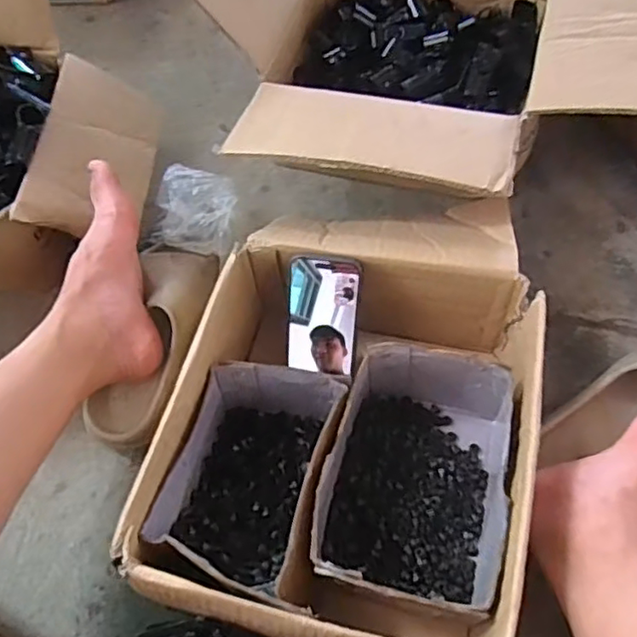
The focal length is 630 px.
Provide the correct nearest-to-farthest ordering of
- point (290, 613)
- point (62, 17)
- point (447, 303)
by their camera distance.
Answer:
point (290, 613) < point (447, 303) < point (62, 17)

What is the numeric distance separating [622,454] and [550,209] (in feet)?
1.292

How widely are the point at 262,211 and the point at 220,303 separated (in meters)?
0.259

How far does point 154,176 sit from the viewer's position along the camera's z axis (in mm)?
793

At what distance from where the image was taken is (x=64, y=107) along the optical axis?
74.6 cm

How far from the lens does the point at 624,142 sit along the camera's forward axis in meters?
0.814

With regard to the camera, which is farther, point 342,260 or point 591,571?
point 342,260

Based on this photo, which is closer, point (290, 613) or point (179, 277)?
point (290, 613)

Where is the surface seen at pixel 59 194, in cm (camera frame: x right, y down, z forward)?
(-28.4, -13.6, 68.7)

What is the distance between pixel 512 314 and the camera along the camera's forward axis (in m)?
0.620

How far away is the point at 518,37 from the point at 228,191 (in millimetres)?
457

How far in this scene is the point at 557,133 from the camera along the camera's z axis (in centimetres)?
81.9

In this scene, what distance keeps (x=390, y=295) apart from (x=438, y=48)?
1.308ft

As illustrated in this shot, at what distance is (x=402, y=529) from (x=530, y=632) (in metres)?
0.137

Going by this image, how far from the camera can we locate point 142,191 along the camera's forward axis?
2.552ft

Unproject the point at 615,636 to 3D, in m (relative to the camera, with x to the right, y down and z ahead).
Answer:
(0.200, 0.215, 0.423)

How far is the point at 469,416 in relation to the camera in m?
0.640

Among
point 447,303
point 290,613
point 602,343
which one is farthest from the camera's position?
point 602,343

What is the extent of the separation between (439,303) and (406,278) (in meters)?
0.048

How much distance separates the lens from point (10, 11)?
750mm

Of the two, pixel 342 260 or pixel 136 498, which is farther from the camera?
pixel 342 260

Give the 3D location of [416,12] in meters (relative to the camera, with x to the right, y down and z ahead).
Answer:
(0.135, -0.423, 0.861)

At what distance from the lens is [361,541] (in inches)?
22.05
